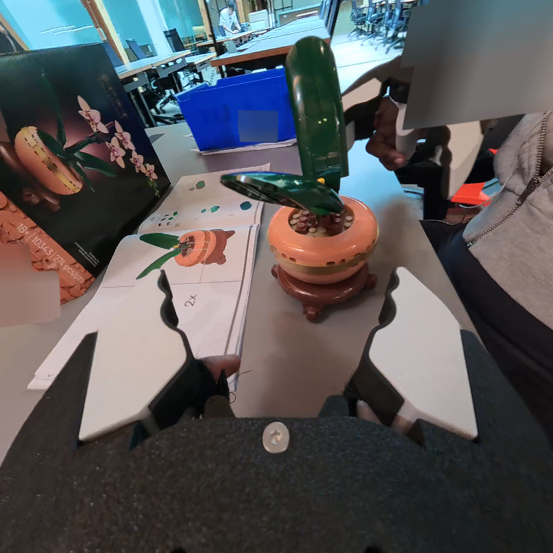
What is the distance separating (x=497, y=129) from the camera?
30.6cm

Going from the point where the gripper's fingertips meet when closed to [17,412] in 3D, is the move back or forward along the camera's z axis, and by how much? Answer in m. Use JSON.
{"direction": "forward", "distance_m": 0.034}

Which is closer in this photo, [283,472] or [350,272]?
[283,472]

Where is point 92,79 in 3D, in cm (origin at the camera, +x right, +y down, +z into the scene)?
(-22.2, -23.9, 28.1)

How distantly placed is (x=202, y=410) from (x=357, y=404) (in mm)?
99

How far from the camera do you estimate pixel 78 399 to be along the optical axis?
0.061 meters

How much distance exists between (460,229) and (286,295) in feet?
1.093

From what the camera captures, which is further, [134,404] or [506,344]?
[506,344]

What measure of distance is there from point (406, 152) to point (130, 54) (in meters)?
5.689

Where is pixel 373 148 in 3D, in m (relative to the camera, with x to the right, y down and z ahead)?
(0.120, -0.159, 0.287)

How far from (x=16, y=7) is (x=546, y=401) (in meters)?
6.540

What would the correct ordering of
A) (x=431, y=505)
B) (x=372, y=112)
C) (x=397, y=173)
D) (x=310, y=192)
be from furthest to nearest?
(x=397, y=173) → (x=372, y=112) → (x=310, y=192) → (x=431, y=505)

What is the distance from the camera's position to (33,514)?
0.142ft

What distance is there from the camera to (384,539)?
37 millimetres

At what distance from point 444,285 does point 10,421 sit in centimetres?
36.0

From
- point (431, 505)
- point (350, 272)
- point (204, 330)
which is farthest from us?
point (204, 330)

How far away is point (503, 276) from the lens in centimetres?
25.4

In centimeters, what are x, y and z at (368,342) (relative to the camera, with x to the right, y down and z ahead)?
(3.0, 2.2, 7.6)

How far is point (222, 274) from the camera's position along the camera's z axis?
24.6 cm

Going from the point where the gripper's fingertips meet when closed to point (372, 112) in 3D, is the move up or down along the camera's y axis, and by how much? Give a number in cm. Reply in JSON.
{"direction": "up", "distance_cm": 16.3}

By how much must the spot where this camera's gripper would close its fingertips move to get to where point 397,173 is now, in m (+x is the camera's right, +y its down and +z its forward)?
(0.233, -0.189, 0.303)

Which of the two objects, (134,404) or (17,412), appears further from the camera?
(17,412)

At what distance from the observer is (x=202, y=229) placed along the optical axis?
29.2 centimetres

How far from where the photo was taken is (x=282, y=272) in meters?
0.206

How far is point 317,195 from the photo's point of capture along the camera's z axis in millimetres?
106

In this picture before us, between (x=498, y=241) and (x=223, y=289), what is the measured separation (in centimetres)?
30.9

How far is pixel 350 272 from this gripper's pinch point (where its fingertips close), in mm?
55
